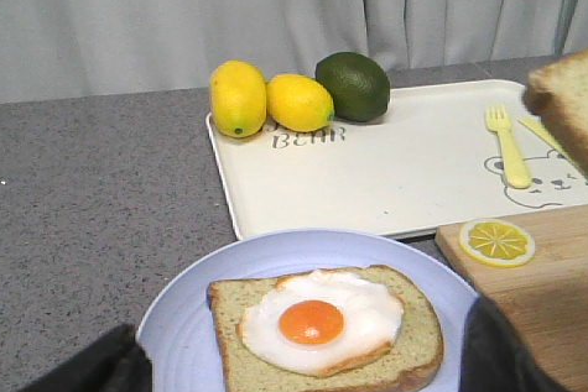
[request] Any idea how wide the fried egg is? No need to be exact.
[reply] 10 centimeters
[request] What's the distance from my viewpoint to the fried egg? No need to be exact.
[reply] 37 centimeters
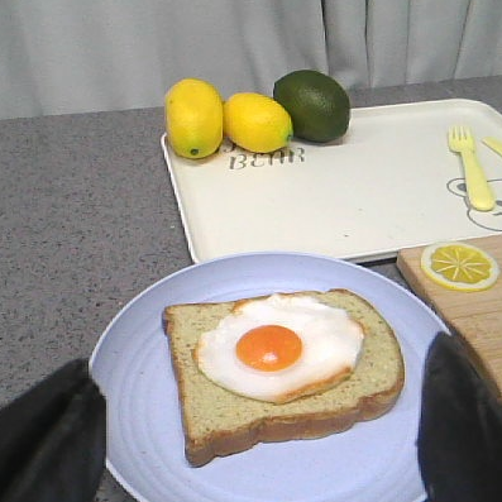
[request] What's the distance from my viewpoint to the fried egg? No need to be exact.
[reply] 37 centimeters
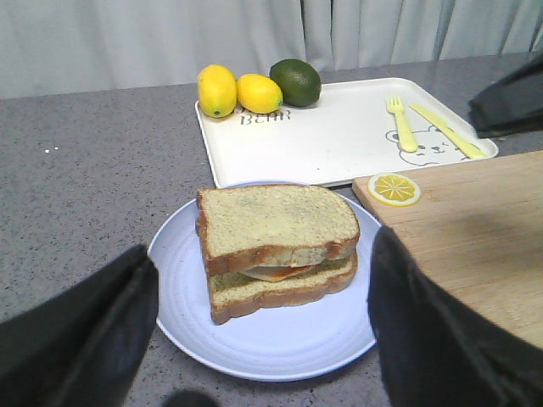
[request] What's the distance from my viewpoint to the white tray @ (x=333, y=142)? No need to be exact.
[reply] 58 centimeters
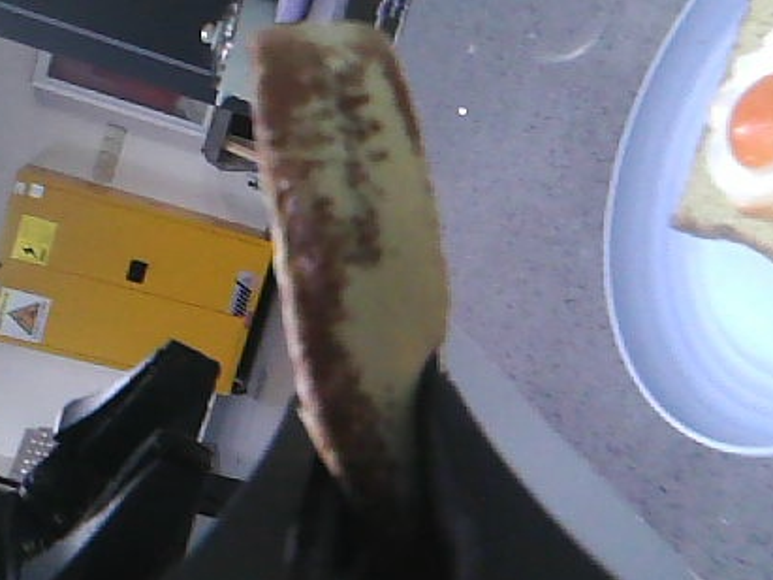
[request] What's the distance from my viewpoint to the bread @ (x=362, y=277)? No need to be exact.
[reply] 10 centimeters
